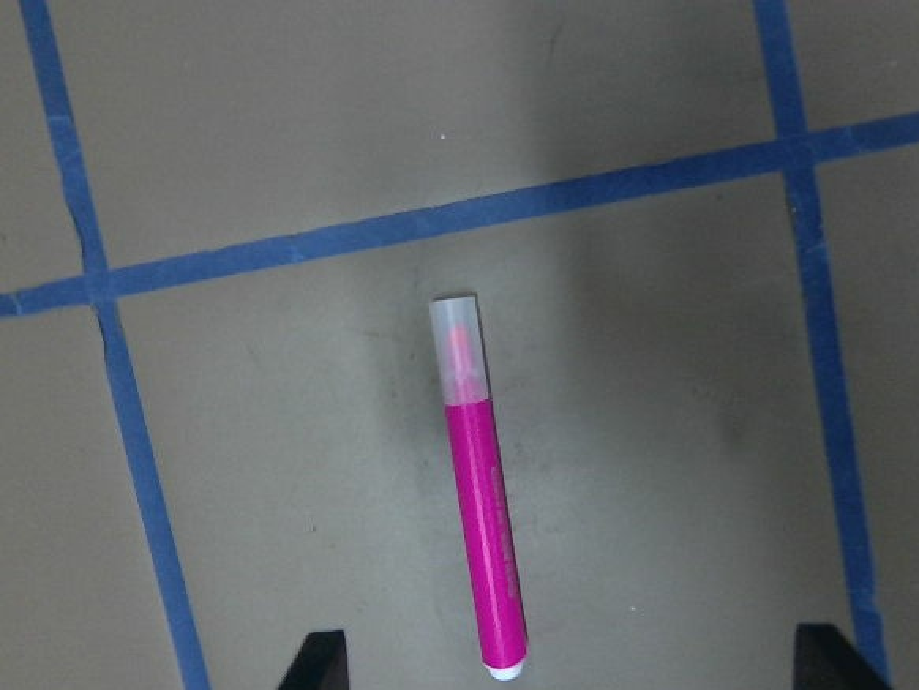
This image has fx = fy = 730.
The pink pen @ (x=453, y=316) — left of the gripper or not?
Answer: Yes.
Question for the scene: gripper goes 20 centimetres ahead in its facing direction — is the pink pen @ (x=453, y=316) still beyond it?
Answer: No.
